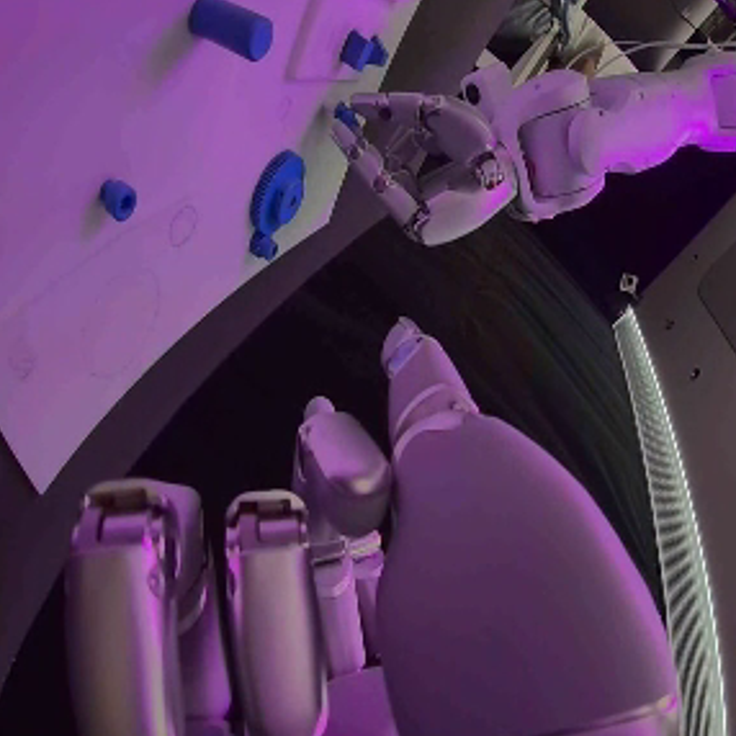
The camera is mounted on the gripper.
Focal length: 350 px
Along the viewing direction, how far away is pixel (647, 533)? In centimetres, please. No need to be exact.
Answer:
136 cm
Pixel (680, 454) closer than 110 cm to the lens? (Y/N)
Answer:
N
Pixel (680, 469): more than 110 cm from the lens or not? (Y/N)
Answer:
Y
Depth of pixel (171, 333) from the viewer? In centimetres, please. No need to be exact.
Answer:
26 cm
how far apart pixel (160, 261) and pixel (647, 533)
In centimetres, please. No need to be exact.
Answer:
213 cm
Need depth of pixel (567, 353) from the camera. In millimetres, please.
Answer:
1711 mm
